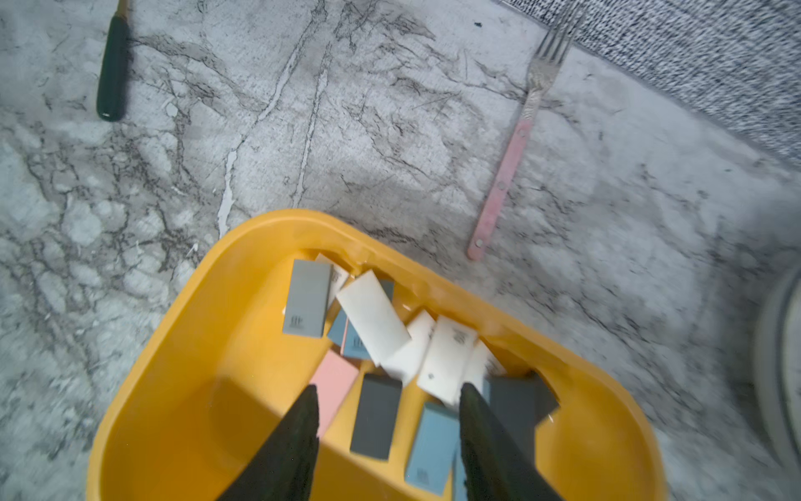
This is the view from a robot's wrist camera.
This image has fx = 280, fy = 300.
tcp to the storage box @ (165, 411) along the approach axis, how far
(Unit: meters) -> 0.033 m
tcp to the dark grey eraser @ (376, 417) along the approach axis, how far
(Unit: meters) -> 0.047 m
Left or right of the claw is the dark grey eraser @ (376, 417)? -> left
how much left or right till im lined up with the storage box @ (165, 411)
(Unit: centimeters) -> 12.1 cm left
